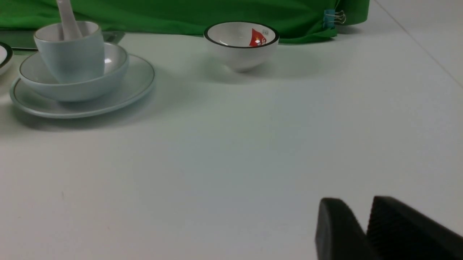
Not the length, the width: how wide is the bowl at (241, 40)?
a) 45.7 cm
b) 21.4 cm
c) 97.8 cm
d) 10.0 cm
d)
